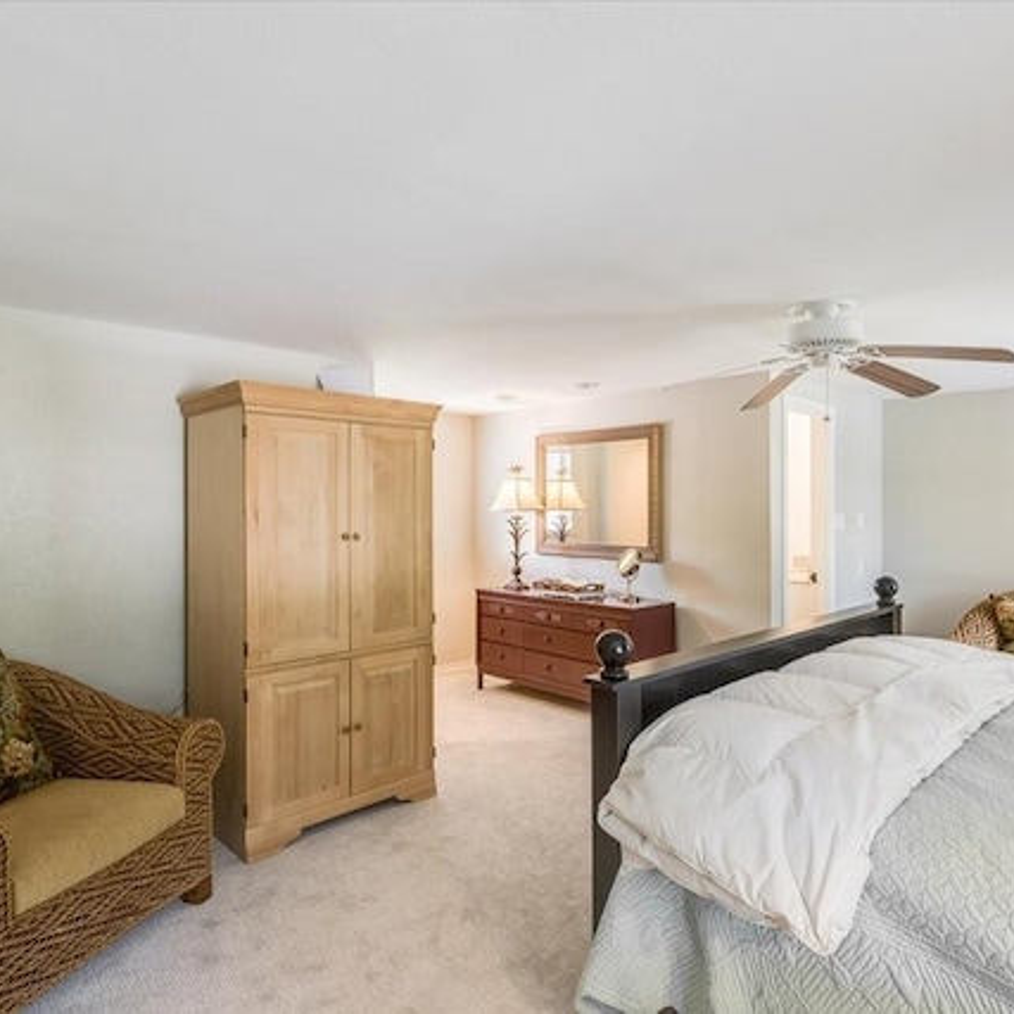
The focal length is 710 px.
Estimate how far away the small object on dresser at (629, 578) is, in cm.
484.4
